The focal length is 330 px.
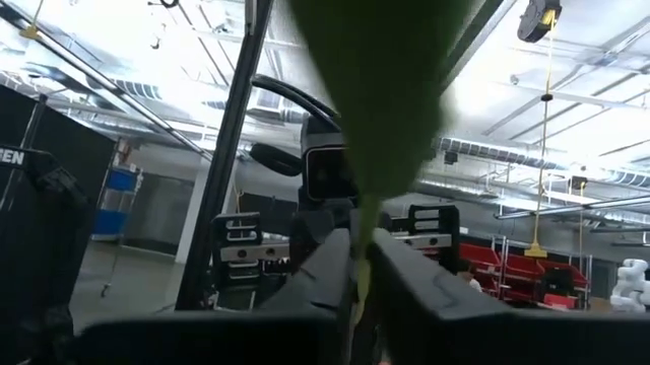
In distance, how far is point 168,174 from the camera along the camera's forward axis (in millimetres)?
4856

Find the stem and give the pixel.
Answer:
(362, 277)

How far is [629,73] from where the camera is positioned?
3029 millimetres

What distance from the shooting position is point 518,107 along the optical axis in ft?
12.273

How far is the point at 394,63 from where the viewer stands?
0.234ft

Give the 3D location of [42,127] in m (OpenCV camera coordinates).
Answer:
(-1.809, -0.363, 2.067)

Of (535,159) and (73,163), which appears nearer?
(73,163)

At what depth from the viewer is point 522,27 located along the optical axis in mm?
2326

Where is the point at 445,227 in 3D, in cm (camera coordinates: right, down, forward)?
(8.8, 3.2, 24.5)

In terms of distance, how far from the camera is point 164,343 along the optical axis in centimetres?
3.5

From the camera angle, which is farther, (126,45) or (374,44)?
(126,45)

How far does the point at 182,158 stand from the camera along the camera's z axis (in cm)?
493.6

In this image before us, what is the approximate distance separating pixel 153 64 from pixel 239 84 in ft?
12.681

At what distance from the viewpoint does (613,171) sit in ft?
14.380

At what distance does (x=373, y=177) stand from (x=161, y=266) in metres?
5.416

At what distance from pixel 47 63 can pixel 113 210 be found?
194.6 centimetres

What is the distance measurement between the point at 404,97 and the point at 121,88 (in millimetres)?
4982

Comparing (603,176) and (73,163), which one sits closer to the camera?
(73,163)
